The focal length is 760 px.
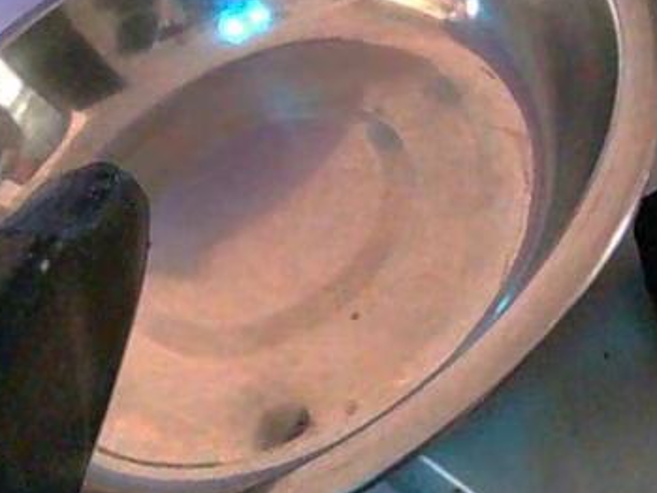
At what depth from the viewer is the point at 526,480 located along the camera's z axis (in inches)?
3.93

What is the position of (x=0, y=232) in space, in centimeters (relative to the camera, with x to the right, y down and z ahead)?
(-3.3, -0.2, 7.6)

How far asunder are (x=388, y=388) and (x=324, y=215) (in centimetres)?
3.9

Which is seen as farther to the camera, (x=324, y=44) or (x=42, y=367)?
(x=324, y=44)

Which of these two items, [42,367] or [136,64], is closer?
[42,367]

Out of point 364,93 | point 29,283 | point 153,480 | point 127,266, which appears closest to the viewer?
point 29,283

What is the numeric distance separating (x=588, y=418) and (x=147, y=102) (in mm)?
121

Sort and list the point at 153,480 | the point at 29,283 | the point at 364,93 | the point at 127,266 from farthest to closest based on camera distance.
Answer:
the point at 364,93 → the point at 153,480 → the point at 127,266 → the point at 29,283

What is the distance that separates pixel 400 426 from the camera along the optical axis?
0.255 feet

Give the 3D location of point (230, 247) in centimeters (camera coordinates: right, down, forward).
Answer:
(-1.9, 0.0, 14.7)

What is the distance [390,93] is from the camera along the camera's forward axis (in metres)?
0.153

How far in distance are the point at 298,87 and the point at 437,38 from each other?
0.108 feet

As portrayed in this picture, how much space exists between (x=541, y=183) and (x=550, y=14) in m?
0.029

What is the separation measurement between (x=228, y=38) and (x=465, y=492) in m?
0.118

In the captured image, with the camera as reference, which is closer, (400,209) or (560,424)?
(560,424)

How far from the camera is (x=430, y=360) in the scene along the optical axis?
115 millimetres

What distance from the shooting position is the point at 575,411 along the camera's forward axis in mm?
102

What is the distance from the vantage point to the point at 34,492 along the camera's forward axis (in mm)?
71

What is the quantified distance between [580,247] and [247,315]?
69 millimetres

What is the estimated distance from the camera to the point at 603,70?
4.13 inches

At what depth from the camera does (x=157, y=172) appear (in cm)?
16.8

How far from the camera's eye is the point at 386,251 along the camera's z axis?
0.131 metres

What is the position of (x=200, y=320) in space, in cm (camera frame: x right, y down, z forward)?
(-2.3, 1.3, 13.8)
